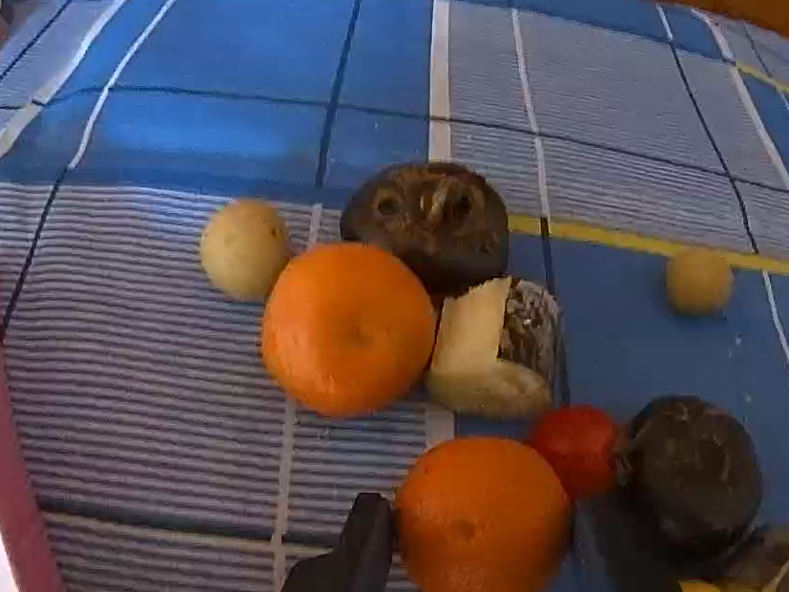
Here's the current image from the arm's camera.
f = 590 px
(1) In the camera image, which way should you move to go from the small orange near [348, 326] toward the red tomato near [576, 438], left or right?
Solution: Right
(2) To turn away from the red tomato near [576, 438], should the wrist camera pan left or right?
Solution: Left
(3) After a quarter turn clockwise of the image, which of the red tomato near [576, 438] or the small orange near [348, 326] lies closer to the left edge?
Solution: The red tomato
